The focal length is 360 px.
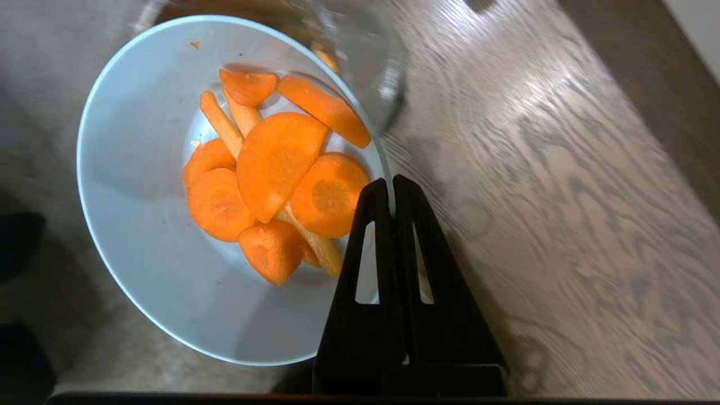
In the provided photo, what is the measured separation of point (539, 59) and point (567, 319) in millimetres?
435

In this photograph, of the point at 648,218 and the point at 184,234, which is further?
the point at 648,218

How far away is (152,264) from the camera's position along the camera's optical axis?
5.97 inches

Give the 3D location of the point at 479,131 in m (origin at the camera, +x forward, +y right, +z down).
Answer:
(0.569, 0.187, -0.114)

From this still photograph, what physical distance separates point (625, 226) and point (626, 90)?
20.8 cm

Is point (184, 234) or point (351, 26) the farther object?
point (351, 26)

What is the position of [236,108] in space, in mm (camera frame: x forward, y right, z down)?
(151, -52, -40)

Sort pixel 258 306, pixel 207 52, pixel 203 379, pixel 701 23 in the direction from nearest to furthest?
pixel 207 52 → pixel 258 306 → pixel 701 23 → pixel 203 379

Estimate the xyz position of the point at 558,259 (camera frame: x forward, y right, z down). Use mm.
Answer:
(606, 333, 94)

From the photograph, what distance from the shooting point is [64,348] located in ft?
2.99

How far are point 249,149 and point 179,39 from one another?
0.05 metres

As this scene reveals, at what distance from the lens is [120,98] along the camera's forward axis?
131 mm

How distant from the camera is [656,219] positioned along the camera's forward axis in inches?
21.71

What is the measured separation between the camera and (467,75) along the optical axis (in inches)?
21.54

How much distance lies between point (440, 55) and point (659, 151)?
352mm

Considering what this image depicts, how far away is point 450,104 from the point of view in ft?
1.85

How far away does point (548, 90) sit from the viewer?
1.741 ft

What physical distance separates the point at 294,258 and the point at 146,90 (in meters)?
0.09

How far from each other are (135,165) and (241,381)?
819mm

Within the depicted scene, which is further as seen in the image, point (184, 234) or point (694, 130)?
point (694, 130)

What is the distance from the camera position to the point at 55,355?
0.92 m

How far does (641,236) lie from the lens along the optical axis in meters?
0.56

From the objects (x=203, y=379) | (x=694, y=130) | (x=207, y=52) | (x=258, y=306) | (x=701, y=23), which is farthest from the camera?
(x=203, y=379)
